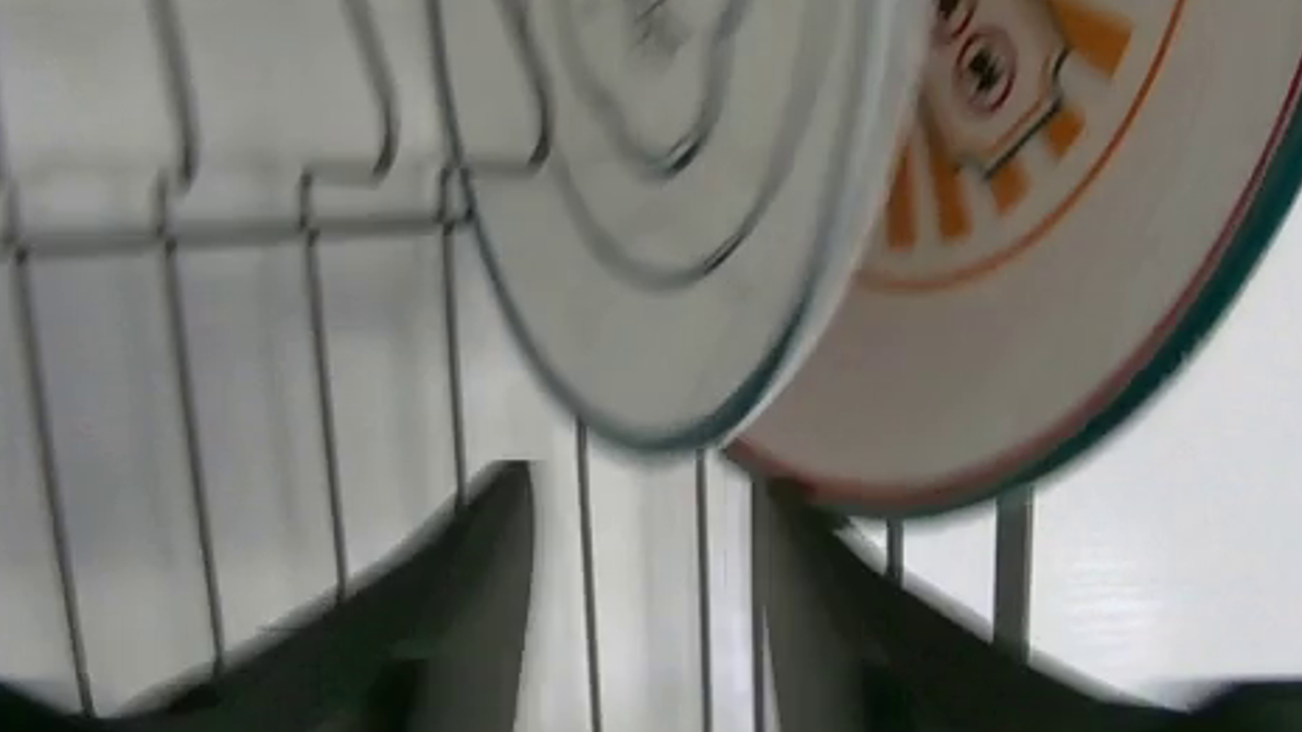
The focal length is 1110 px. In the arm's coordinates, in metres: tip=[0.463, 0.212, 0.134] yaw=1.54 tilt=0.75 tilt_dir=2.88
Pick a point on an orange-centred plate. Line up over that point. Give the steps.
Orange-centred plate: at (1143, 74)
Spot straight below the gripper: (568, 411)
Gap right in the image ~ 0.060 m
Gap up in the image ~ 0.056 m
Image right, in the arm's axes = (cos(yaw), sin(yaw)) = (cos(1.54), sin(1.54)) = (0.031, 1.000)
Image up, in the arm's axes = (-sin(yaw), cos(yaw)) = (-1.000, 0.031)
Move = gap right * image right + gap up * image up = 0.060 * (0.031, 1.000) + 0.056 * (-1.000, 0.031) = (-0.054, 0.062) m
Target = tip + move = (0.463, 0.212) + (-0.054, 0.062) = (0.409, 0.274) m
Distance to move = sqrt((-0.054)**2 + 0.062**2) = 0.082 m
Already lined up (within 0.02 m)? 0.082 >= 0.02, so no
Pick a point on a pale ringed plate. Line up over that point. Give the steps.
Pale ringed plate: at (652, 18)
Spot straight below the gripper: (568, 411)
Gap right in the image ~ 0.011 m
Gap up in the image ~ 0.069 m
Image right, in the arm's axes = (cos(yaw), sin(yaw)) = (cos(1.54), sin(1.54)) = (0.031, 1.000)
Image up, in the arm's axes = (-sin(yaw), cos(yaw)) = (-1.000, 0.031)
Move = gap right * image right + gap up * image up = 0.011 * (0.031, 1.000) + 0.069 * (-1.000, 0.031) = (-0.069, 0.013) m
Target = tip + move = (0.463, 0.212) + (-0.069, 0.013) = (0.394, 0.225) m
Distance to move = sqrt((-0.069)**2 + 0.013**2) = 0.070 m
Already lined up (within 0.02 m)? 0.070 >= 0.02, so no
